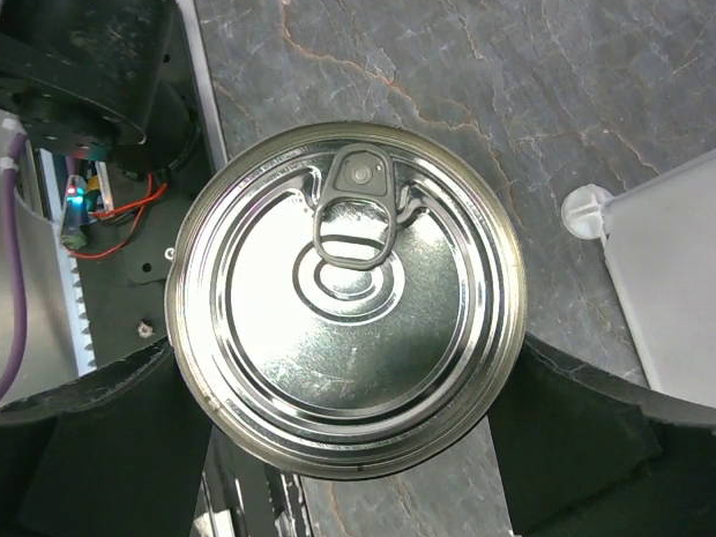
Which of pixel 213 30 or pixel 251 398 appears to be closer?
pixel 251 398

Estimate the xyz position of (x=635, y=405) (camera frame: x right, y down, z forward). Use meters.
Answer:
(0.044, 0.022, 0.071)

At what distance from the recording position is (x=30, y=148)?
1.035 ft

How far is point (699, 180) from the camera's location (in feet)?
0.666

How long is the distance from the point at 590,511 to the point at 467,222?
0.064 meters

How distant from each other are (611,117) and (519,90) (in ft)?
0.216

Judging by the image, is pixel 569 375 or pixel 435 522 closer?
pixel 569 375

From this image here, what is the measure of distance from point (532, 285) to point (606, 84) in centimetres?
15.1

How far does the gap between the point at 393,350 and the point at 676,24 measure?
1.170ft

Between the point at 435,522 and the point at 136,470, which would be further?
the point at 435,522

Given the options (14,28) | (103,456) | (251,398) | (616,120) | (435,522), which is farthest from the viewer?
(616,120)

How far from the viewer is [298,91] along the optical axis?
0.317m

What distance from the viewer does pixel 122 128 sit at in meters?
0.204

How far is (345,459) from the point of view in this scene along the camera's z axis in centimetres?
9.8

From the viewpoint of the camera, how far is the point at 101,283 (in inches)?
11.78

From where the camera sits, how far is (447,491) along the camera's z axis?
0.942 feet

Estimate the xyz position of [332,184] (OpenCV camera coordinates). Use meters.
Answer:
(-0.006, -0.020, 0.109)

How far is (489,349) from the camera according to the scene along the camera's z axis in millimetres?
103

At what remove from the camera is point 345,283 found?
0.108 m

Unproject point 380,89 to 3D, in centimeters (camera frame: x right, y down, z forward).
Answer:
(1.6, -12.5, 31.6)

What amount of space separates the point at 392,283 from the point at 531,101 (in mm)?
262

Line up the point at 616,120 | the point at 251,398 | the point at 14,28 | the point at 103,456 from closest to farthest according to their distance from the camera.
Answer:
the point at 103,456, the point at 251,398, the point at 14,28, the point at 616,120

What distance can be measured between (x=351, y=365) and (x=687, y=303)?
21.6 centimetres
